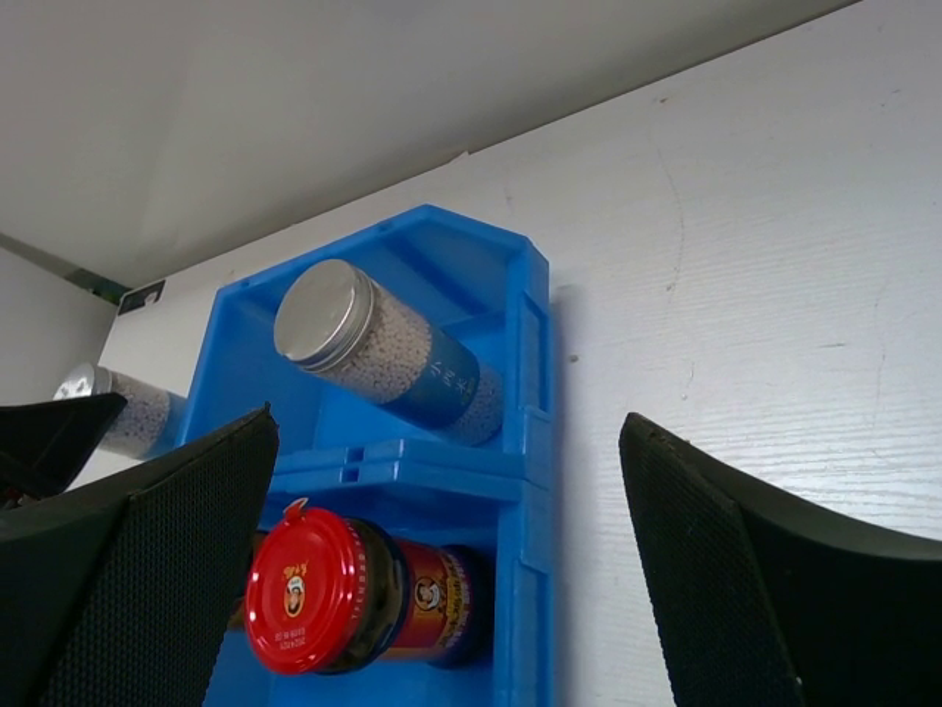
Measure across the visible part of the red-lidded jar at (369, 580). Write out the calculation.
True size: about 5.7 cm
Opposite edges: (369, 523), (369, 663)
Apparent size = 663 - 523 = 140 px
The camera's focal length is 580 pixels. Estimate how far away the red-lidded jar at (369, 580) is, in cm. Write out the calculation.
Depth = focal length * true size / apparent size = 580 * 5.7 / 140 = 23.6 cm
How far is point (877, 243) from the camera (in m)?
0.298
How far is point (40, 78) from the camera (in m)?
0.505
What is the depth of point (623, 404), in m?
0.342
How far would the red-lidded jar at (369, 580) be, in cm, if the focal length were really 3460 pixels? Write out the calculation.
Depth = focal length * true size / apparent size = 3460 * 5.7 / 140 = 140.9 cm
